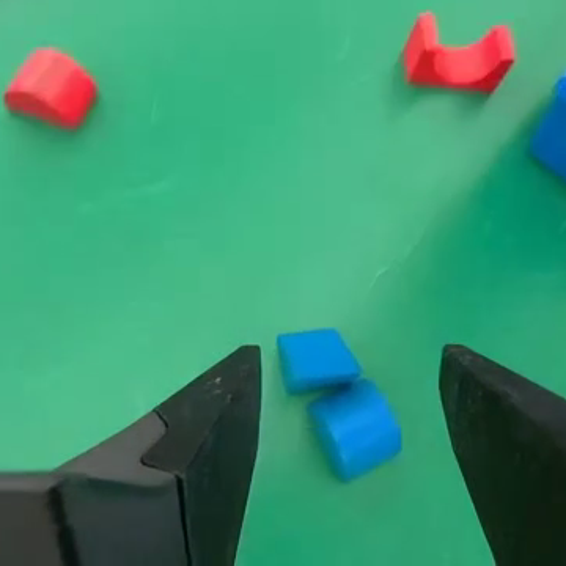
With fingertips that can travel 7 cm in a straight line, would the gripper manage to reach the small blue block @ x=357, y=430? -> no
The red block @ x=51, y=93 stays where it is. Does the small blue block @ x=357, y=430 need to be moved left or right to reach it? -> left
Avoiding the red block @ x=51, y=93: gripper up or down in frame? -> down
